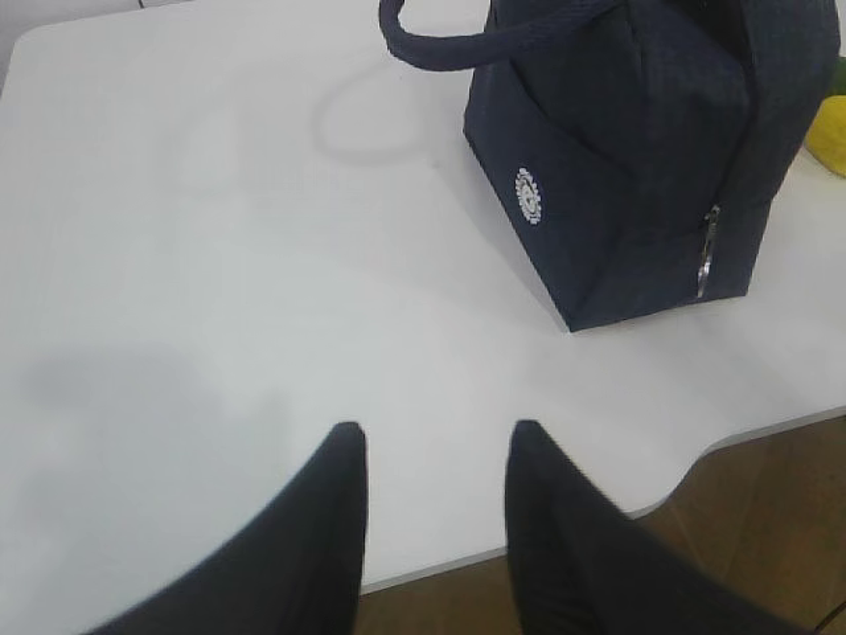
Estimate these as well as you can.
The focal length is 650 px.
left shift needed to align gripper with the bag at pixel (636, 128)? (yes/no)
no
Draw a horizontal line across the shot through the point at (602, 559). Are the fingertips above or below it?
above
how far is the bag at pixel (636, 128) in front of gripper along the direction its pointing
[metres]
0.201
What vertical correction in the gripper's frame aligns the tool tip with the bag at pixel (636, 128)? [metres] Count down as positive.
-0.037
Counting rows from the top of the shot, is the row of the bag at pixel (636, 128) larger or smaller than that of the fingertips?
smaller
